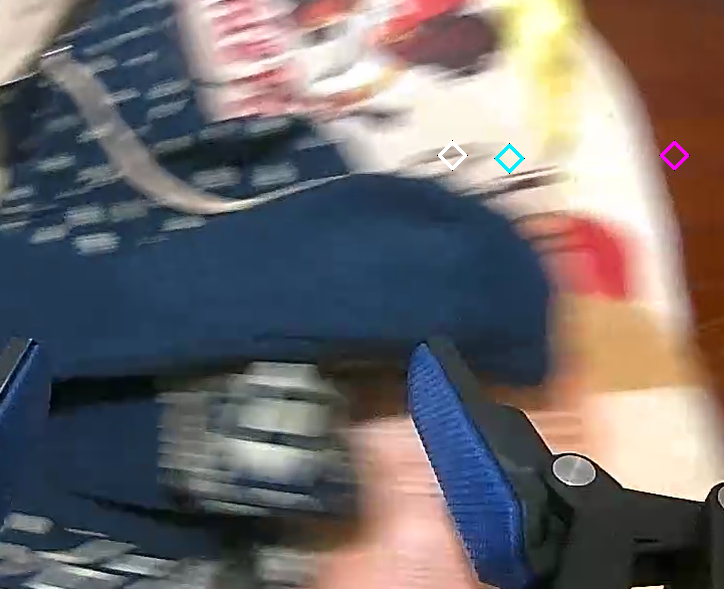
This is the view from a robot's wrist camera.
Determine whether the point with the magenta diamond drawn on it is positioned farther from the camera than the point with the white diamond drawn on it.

Yes

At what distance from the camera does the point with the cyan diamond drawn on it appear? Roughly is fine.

327 millimeters

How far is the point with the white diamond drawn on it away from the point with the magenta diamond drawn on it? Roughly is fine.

943 millimeters

